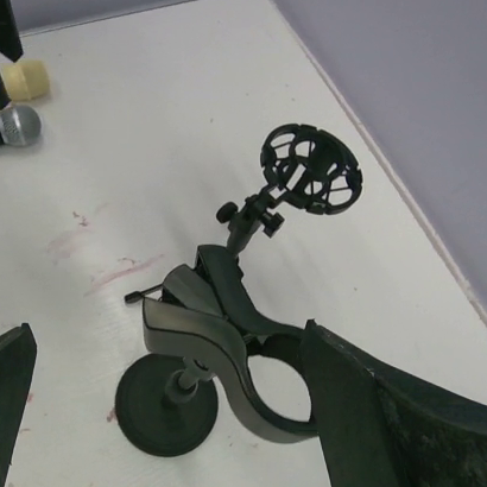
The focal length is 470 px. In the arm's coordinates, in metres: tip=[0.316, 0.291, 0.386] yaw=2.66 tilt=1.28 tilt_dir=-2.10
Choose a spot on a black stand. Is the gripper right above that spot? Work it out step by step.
Black stand: pixel (203, 326)
Going straight down, the gripper lands at: (126, 430)
Offset right in the picture ≈ 0.020 m
Offset up in the picture ≈ 0.017 m
Picture right, in the arm's axes = (cos(yaw), sin(yaw)) = (cos(2.66), sin(2.66)) = (-0.886, 0.463)
Picture up, in the arm's axes = (-sin(yaw), cos(yaw)) = (-0.463, -0.886)
Move = offset right × picture right + offset up × picture up = 0.020 × (-0.886, 0.463) + 0.017 × (-0.463, -0.886) = (-0.026, -0.006) m
Goal = tip + move = (0.316, 0.291) + (-0.026, -0.006) = (0.290, 0.285) m
Distance to move = √((-0.026)² + (-0.006)²) = 0.027 m
Lined up (within 0.02 m)? 0.027 ≥ 0.02, so no
